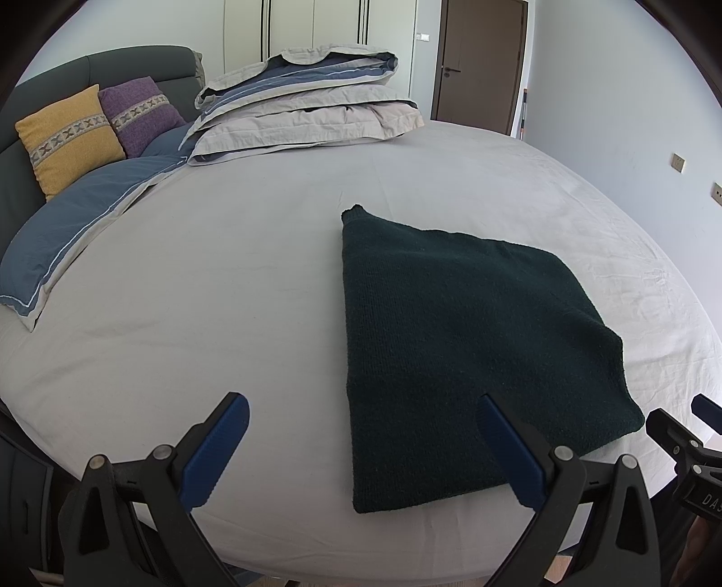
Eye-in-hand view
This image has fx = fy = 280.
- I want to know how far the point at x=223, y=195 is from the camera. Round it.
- I'd say 0.45 m.
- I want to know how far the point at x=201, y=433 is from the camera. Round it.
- I'd say 0.07 m.
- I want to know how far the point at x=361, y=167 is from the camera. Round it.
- I'd say 0.53 m.
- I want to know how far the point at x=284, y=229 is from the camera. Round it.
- I'd say 0.36 m.
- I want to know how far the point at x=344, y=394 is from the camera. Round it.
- I'd say 0.21 m.
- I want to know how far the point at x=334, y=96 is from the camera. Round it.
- I'd say 0.60 m.
